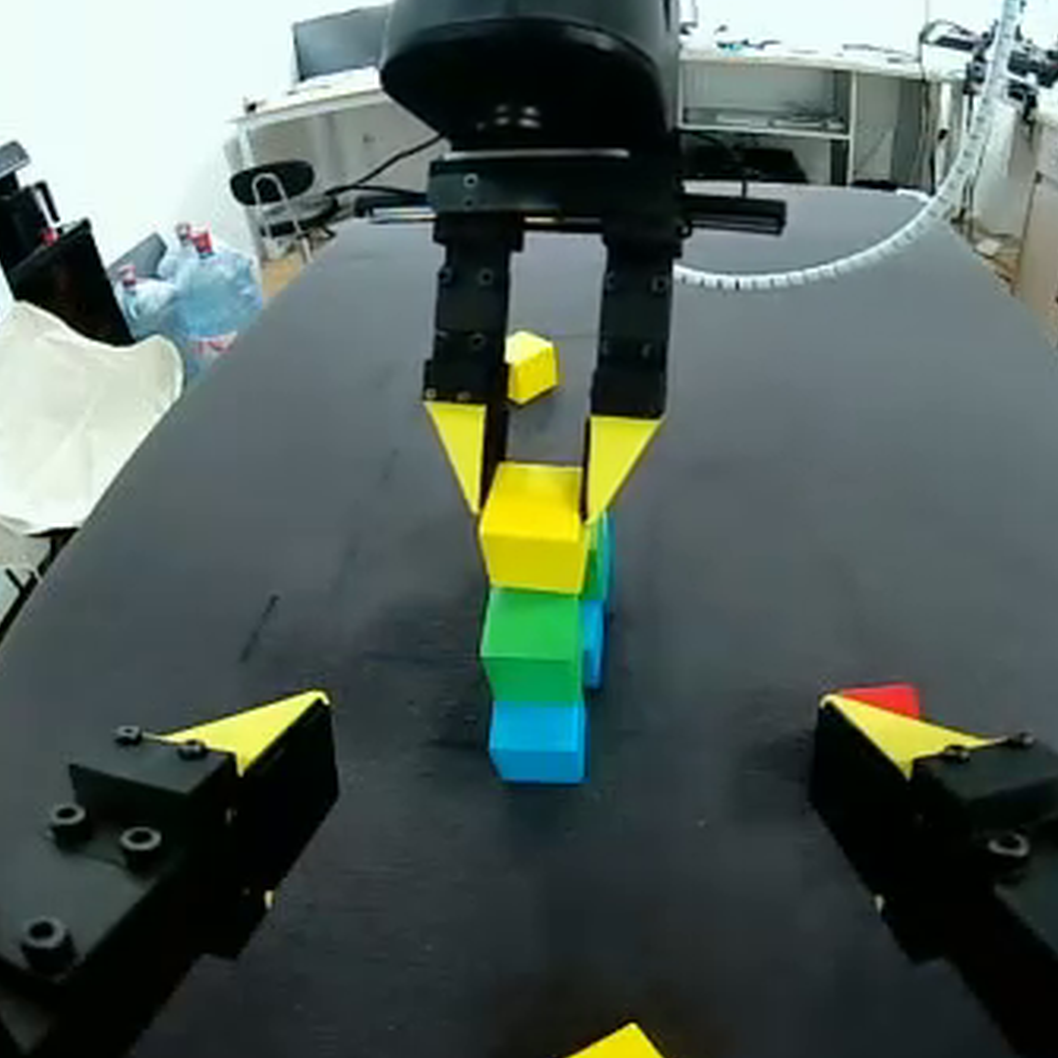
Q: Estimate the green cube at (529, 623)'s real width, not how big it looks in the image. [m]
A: 0.032 m.
